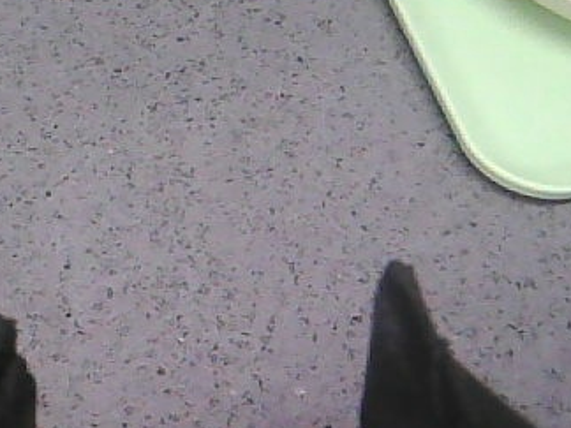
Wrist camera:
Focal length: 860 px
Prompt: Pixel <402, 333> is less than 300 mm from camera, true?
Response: yes

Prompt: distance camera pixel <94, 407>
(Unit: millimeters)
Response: 294

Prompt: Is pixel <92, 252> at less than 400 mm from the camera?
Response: yes

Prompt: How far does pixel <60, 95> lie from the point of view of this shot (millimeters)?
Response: 357

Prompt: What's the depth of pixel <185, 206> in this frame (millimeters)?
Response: 334

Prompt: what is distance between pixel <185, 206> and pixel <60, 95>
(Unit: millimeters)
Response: 76

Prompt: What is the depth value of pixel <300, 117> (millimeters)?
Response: 358

